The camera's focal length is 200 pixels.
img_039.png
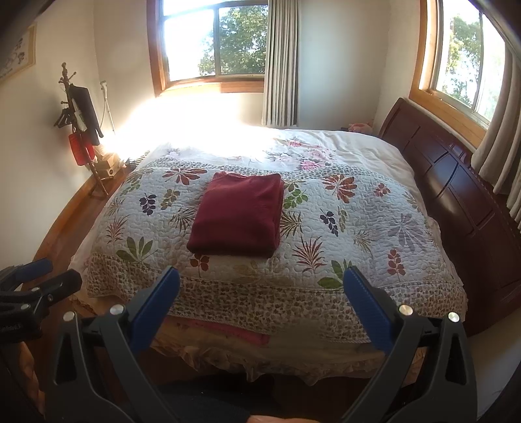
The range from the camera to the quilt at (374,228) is 622 mm.
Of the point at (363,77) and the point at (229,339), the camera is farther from the point at (363,77).
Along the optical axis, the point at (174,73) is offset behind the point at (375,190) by 1131 mm.
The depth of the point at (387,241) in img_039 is 565 mm.
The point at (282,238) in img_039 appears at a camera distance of 515 mm.
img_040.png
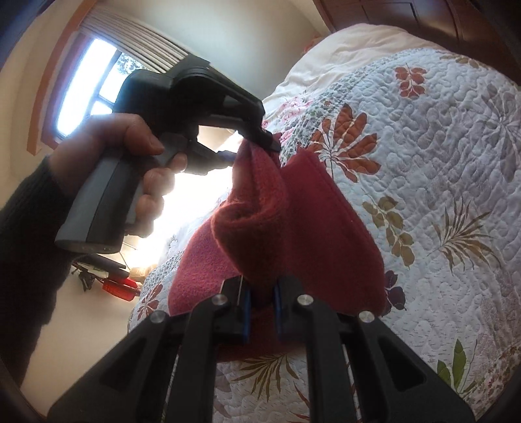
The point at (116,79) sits 1211 mm from the camera.
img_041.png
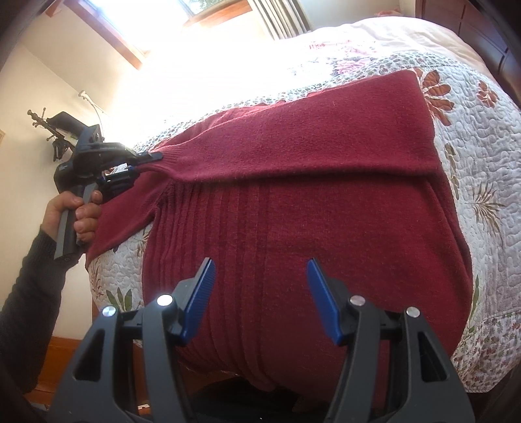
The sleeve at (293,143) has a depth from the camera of 223 mm.
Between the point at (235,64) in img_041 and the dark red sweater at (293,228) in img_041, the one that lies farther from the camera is the point at (235,64) in img_041.
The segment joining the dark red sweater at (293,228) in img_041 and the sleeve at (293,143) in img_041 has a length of 102 mm.
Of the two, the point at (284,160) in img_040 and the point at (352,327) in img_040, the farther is the point at (284,160) in img_040.
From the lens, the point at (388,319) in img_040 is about 142 mm away.
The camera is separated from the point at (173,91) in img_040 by 109 mm.
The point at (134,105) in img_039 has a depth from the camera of 1967 mm.
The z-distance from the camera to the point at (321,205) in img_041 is 186 mm.
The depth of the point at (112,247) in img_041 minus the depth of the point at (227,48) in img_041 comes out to -926 mm.
